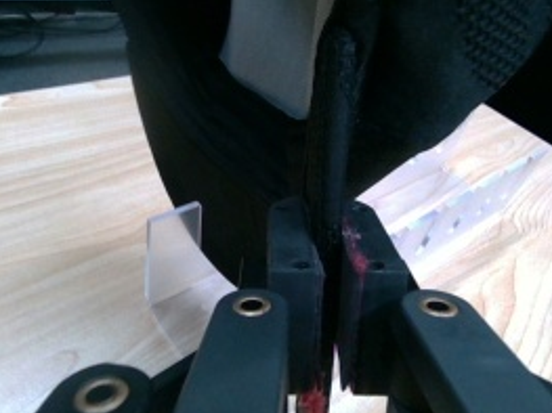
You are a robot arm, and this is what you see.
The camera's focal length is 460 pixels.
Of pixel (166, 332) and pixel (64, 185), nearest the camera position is pixel (166, 332).
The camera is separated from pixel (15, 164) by 30.4cm.
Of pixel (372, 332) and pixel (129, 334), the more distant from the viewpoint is pixel (129, 334).
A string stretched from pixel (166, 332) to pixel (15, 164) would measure 16.5cm.
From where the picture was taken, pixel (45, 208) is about 28.2cm away.
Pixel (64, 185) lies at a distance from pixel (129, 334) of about 12.3cm.
